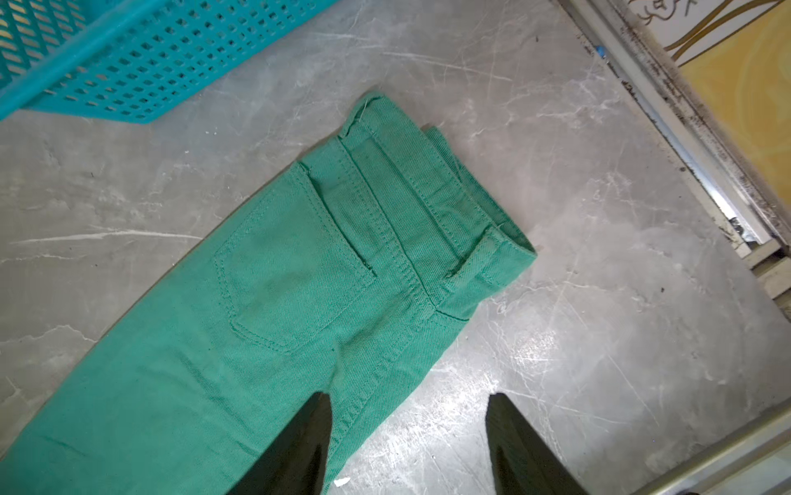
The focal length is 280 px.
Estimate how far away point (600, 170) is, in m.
0.236
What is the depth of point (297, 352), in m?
0.263
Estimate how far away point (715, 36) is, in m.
0.224
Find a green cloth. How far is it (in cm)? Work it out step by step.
Location: (328, 293)
Edges: (173, 268), (361, 444)
Span in pixels = sqrt((361 - 173)^2 + (444 - 268)^2) = 258 px
True span ≈ 24.4 cm
Distance from the camera = focal length * true span / span in pixels = 280 * 24.4 / 258 = 26.5 cm
